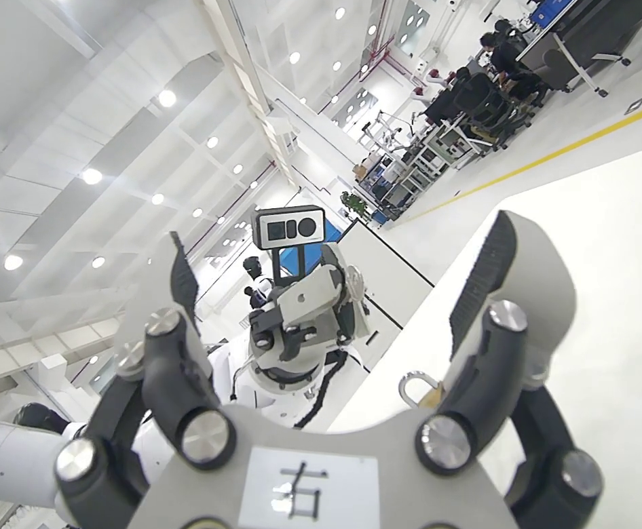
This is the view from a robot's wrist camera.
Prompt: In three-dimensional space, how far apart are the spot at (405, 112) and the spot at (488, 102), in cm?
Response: 203.5 centimeters

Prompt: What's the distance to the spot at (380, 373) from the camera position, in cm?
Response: 58.5 centimeters

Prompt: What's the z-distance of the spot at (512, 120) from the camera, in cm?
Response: 412.9 centimeters

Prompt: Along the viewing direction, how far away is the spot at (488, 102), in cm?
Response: 404.1 centimeters

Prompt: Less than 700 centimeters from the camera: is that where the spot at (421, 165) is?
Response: Yep

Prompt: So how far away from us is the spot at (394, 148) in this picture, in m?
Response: 5.711 meters

